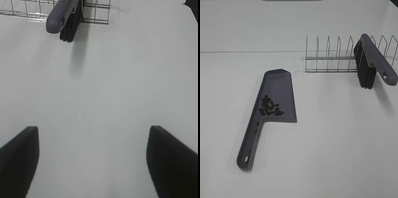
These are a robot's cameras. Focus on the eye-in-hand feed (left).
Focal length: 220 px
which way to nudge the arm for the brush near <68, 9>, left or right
left
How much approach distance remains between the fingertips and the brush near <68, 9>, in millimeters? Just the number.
314
